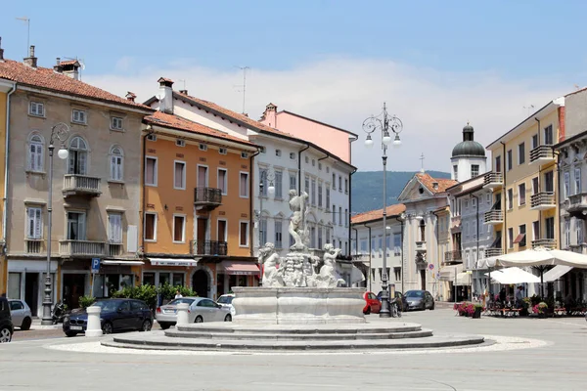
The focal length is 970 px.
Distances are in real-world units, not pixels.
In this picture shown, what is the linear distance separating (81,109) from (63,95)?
1.62m

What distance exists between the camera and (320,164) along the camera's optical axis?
68.8 meters

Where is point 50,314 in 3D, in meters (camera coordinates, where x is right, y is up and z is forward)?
(-9.93, -4.86, 39.72)

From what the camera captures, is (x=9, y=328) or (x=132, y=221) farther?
(x=132, y=221)

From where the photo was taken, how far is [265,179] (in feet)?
195

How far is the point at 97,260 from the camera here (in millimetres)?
41938

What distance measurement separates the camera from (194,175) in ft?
177

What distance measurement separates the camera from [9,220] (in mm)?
43438

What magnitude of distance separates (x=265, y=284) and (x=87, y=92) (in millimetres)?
23802

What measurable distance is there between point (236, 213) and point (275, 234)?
15.9 feet

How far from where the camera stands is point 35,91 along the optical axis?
44656mm

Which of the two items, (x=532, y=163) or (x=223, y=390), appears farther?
(x=532, y=163)

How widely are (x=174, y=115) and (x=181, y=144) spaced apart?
5.67m

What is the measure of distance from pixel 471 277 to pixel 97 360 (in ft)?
206

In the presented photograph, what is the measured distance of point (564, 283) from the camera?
2131 inches

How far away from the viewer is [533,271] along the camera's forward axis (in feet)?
186

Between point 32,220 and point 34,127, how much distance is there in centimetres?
433

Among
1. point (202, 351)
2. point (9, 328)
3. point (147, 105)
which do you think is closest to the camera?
point (202, 351)

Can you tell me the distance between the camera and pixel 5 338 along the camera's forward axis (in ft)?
89.0

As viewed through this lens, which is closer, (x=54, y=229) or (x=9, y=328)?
(x=9, y=328)

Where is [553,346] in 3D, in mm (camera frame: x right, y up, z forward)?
(6548, -3811, 24516)

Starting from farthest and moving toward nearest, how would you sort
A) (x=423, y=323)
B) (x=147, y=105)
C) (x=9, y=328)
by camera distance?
(x=147, y=105)
(x=423, y=323)
(x=9, y=328)

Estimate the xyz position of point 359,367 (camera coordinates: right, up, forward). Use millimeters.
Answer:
(1211, -3148, 17828)
